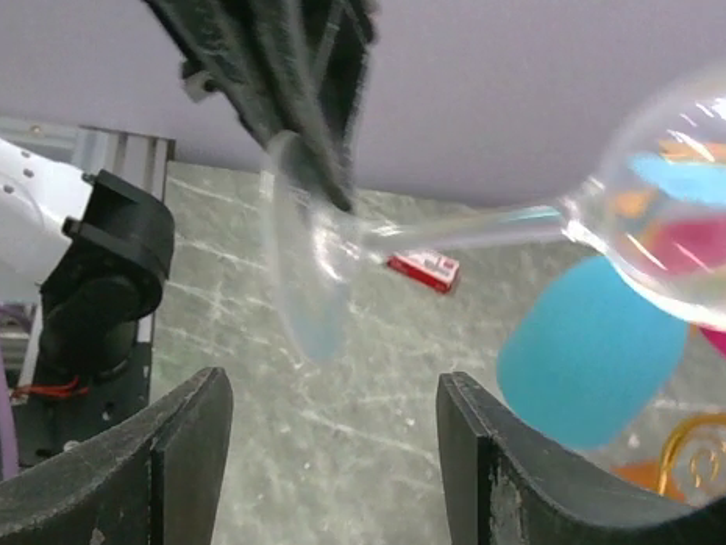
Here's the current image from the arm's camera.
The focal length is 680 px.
Question: Tell which is farther away: the surface at (122, 294) or the surface at (392, 364).
(A) the surface at (392, 364)
(B) the surface at (122, 294)
Answer: (A) the surface at (392, 364)

Question: Does the surface at (19, 153) lie farther from the camera than the surface at (434, 461)?
(A) Yes
(B) No
Answer: (B) No

Question: Determine whether the surface at (319, 35) or the surface at (494, 453) is closer to the camera.
(A) the surface at (494, 453)
(B) the surface at (319, 35)
Answer: (A) the surface at (494, 453)

Question: Tell me the distance from the camera to the surface at (172, 512).
(A) 21.0 cm
(B) 10.1 cm
Answer: (B) 10.1 cm

